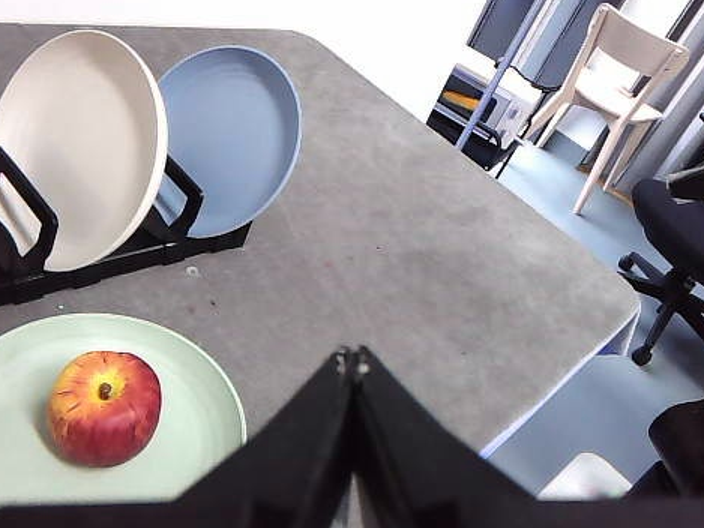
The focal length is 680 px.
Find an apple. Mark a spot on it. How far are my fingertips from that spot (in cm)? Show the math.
Where the fingertips would meet: at (351, 369), depth ≈ 13.3 cm
Apple: at (105, 396), depth ≈ 43.7 cm
Ahead = object depth - fingertip depth = 43.7 - 13.3 = 30.4 cm
Right of the fingertips ≈ -15.7 cm
Down from the fingertips ≈ 7.9 cm
Straight-line distance = √(ahead² + right² + down²) = √(30.4² + (-15.7)² + 7.9²) = 35.1 cm
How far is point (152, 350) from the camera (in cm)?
54.9
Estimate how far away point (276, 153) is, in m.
0.66
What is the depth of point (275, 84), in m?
0.67
